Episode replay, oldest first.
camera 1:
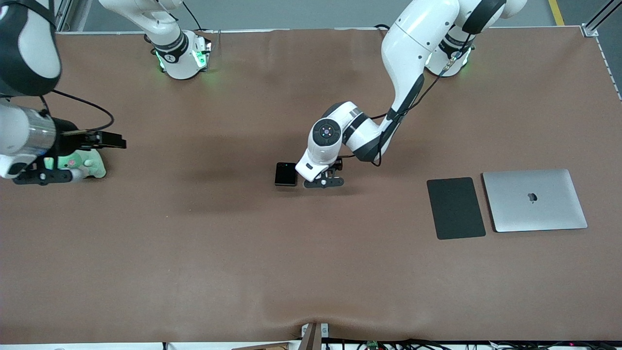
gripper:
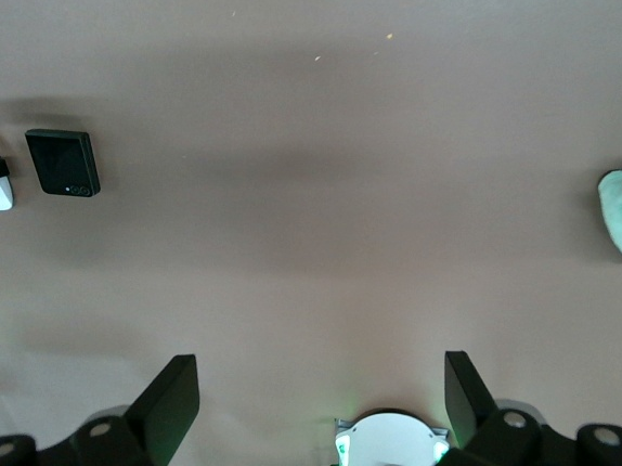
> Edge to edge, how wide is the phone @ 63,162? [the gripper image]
approx. 7.6 centimeters
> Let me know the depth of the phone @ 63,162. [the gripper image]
approx. 51.8 centimeters
